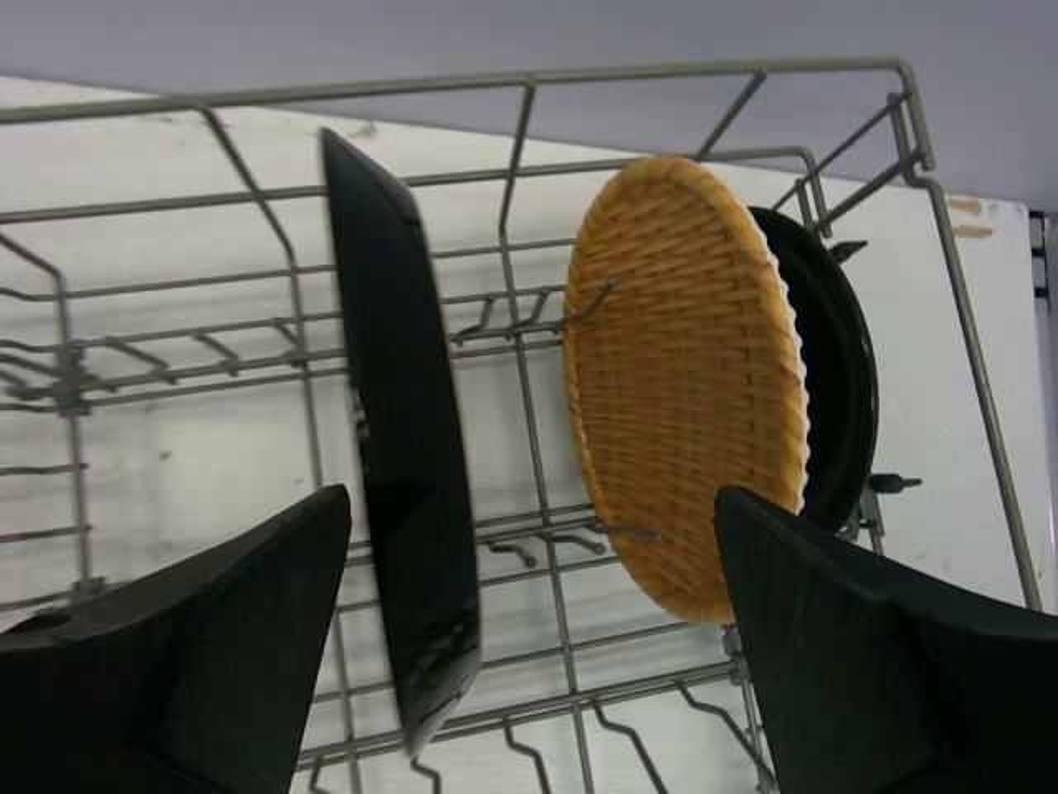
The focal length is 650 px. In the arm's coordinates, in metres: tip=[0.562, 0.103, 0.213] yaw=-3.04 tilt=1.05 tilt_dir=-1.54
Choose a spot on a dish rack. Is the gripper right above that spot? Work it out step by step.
Dish rack: pixel (53, 379)
Spot straight below the gripper: (484, 523)
Gap right in the picture ~ -0.218 m
Gap up in the picture ~ 0.071 m
Picture right, in the arm's axes = (cos(yaw), sin(yaw)) = (cos(-3.04), sin(-3.04)) = (-0.995, -0.101)
Picture up, in the arm's axes = (-sin(yaw), cos(yaw)) = (0.101, -0.995)
Move = gap right * picture right + gap up * picture up = -0.218 * (-0.995, -0.101) + 0.071 * (0.101, -0.995) = (0.224, -0.049) m
Target = tip + move = (0.562, 0.103) + (0.224, -0.049) = (0.786, 0.054) m
Distance to move = sqrt(0.224**2 + (-0.049)**2) = 0.229 m
Lined up (within 0.02 m)? 0.229 >= 0.02, so no
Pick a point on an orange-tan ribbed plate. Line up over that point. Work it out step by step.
Orange-tan ribbed plate: pixel (685, 373)
Spot straight below the gripper: (484, 523)
Gap right in the picture ~ 0.070 m
Gap up in the picture ~ 0.053 m
Picture right, in the arm's axes = (cos(yaw), sin(yaw)) = (cos(-3.04), sin(-3.04)) = (-0.995, -0.101)
Picture up, in the arm's axes = (-sin(yaw), cos(yaw)) = (0.101, -0.995)
Move = gap right * picture right + gap up * picture up = 0.070 * (-0.995, -0.101) + 0.053 * (0.101, -0.995) = (-0.064, -0.060) m
Target = tip + move = (0.562, 0.103) + (-0.064, -0.060) = (0.498, 0.043) m
Distance to move = sqrt((-0.064)**2 + (-0.060)**2) = 0.088 m
Lined up to begin with (within 0.02 m)? 0.088 >= 0.02, so no
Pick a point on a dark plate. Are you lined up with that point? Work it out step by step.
Dark plate: pixel (409, 437)
Spot straight below the gripper: (484, 523)
Gap right in the picture ~ -0.028 m
Gap up in the picture ~ 0.015 m
Picture right, in the arm's axes = (cos(yaw), sin(yaw)) = (cos(-3.04), sin(-3.04)) = (-0.995, -0.101)
Picture up, in the arm's axes = (-sin(yaw), cos(yaw)) = (0.101, -0.995)
Move = gap right * picture right + gap up * picture up = -0.028 * (-0.995, -0.101) + 0.015 * (0.101, -0.995) = (0.029, -0.012) m
Target = tip + move = (0.562, 0.103) + (0.029, -0.012) = (0.591, 0.091) m
Distance to move = sqrt(0.029**2 + (-0.012)**2) = 0.031 m
Lined up (within 0.02 m)? 0.031 >= 0.02, so no
